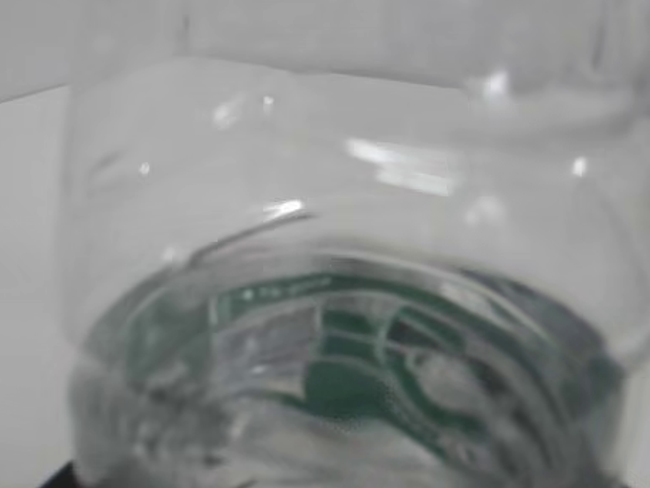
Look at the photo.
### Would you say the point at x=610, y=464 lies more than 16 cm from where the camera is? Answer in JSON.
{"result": true}

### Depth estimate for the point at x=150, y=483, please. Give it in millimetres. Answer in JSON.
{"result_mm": 104}

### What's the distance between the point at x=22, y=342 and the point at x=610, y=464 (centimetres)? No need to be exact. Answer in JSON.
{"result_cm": 20}

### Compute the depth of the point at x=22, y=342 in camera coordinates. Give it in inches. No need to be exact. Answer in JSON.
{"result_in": 10}

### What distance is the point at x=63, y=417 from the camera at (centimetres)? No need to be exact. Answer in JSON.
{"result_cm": 21}

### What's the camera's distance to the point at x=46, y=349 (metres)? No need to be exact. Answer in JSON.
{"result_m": 0.24}

